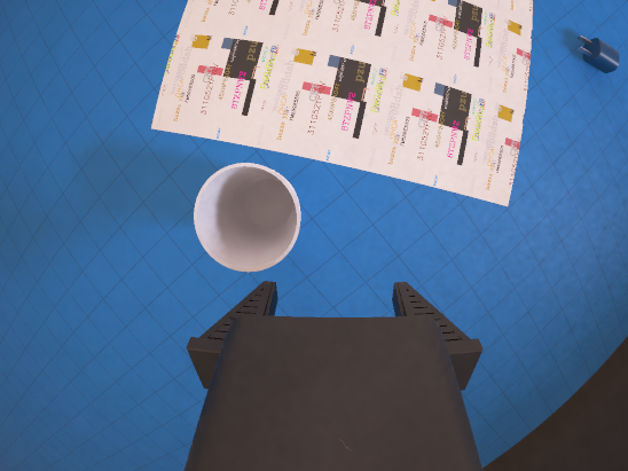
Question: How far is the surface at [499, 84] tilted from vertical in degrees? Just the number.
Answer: 90

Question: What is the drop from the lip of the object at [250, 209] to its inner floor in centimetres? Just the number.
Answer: 8.2

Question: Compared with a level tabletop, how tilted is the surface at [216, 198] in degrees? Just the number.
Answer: 86

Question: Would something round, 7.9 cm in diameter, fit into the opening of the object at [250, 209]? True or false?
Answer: False.

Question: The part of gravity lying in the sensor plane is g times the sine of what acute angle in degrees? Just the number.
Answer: 10

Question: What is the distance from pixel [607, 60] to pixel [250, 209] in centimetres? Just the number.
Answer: 35.0

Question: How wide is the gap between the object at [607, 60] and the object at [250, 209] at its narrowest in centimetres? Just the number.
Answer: 28.9

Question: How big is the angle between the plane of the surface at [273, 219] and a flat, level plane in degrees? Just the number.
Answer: 1

